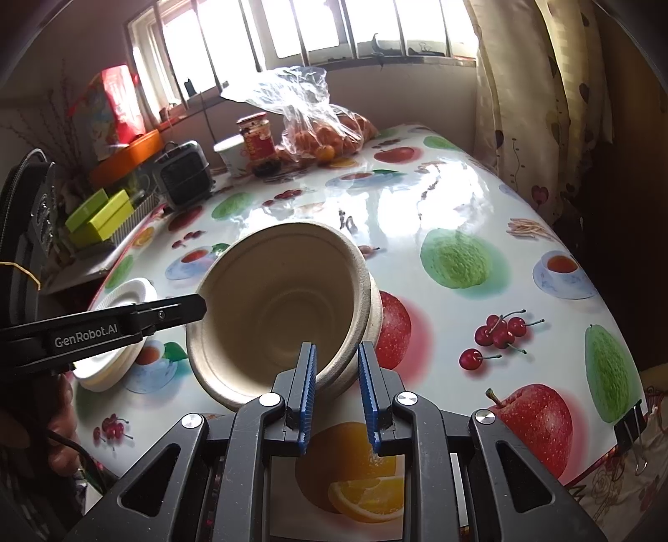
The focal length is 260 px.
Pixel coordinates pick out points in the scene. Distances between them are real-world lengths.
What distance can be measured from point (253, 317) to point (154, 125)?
3.042ft

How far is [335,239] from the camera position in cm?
16.2

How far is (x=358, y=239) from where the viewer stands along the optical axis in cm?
28.8

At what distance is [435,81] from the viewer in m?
0.524

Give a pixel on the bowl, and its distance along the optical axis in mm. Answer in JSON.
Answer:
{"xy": [284, 308], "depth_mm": 197}

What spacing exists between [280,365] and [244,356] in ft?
0.093

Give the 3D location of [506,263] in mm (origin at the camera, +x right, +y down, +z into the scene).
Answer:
(173, -20, 215)

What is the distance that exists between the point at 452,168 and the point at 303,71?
406 millimetres

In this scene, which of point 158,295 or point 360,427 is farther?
point 158,295

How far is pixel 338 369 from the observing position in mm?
114

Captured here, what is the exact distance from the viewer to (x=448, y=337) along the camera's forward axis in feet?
0.600

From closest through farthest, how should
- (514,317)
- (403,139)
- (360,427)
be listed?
1. (360,427)
2. (514,317)
3. (403,139)

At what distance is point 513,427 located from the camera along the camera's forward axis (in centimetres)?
12.1

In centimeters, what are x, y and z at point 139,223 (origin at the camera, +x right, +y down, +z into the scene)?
(-54.8, -17.0, 56.3)

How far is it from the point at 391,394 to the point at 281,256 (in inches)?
5.43

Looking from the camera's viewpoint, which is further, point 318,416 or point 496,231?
point 496,231

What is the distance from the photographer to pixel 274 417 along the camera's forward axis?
0.072 metres

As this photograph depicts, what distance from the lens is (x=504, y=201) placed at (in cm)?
27.6
